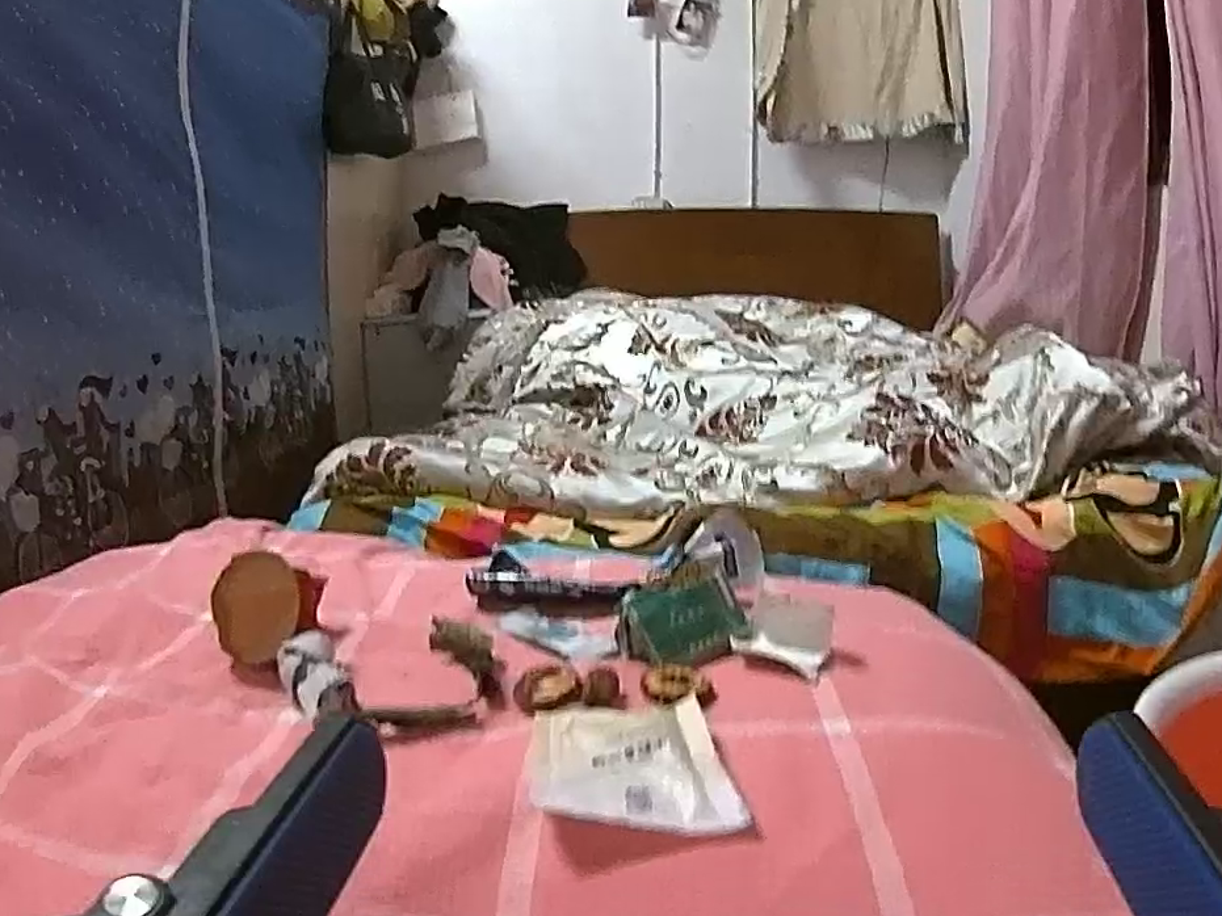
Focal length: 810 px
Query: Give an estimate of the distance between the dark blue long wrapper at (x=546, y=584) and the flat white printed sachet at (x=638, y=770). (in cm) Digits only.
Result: 16.9
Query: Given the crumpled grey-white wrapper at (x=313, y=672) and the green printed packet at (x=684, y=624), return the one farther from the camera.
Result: green printed packet
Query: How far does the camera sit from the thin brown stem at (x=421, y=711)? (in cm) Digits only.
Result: 28.2
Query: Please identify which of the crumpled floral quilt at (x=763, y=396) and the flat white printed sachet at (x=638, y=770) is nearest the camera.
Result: flat white printed sachet
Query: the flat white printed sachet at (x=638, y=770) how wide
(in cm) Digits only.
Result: 6.3
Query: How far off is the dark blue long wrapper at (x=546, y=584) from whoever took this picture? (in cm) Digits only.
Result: 40.0
